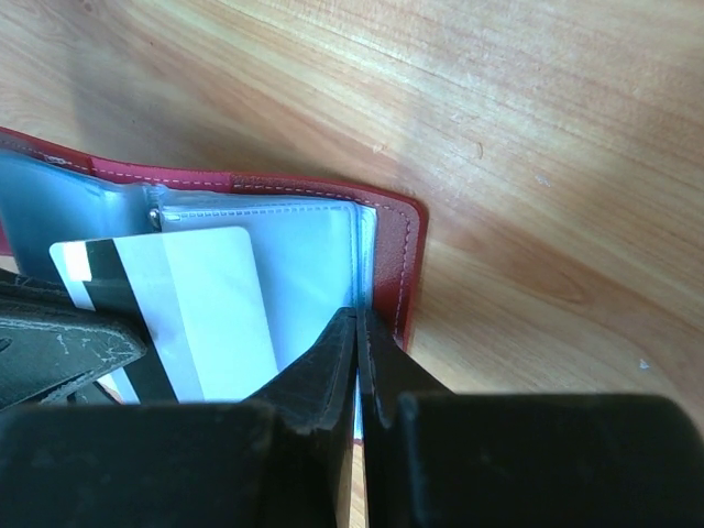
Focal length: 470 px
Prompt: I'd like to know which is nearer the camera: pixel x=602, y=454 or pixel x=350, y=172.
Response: pixel x=602, y=454

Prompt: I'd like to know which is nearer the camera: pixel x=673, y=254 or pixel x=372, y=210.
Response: pixel x=673, y=254

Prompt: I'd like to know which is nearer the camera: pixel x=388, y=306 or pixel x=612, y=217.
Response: pixel x=612, y=217

